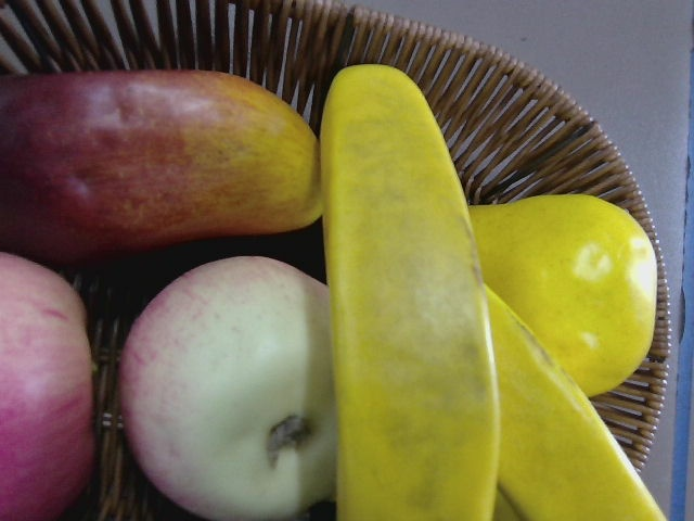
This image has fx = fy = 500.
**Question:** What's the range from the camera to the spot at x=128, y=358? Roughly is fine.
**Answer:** 13cm

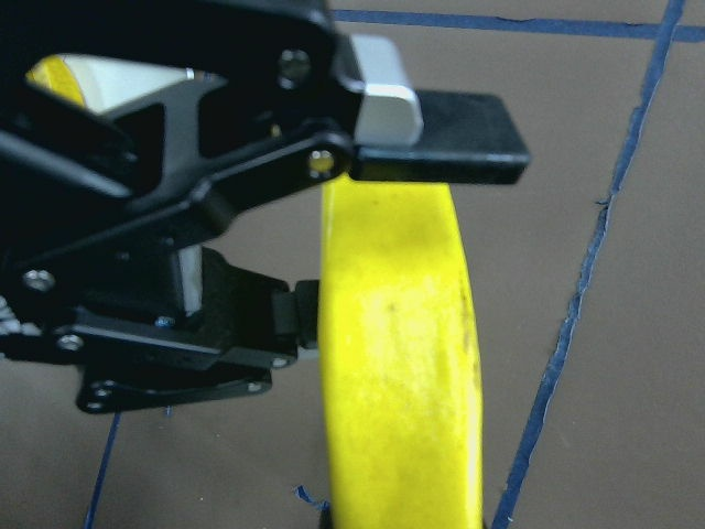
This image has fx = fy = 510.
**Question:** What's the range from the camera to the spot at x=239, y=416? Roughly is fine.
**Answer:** 46cm

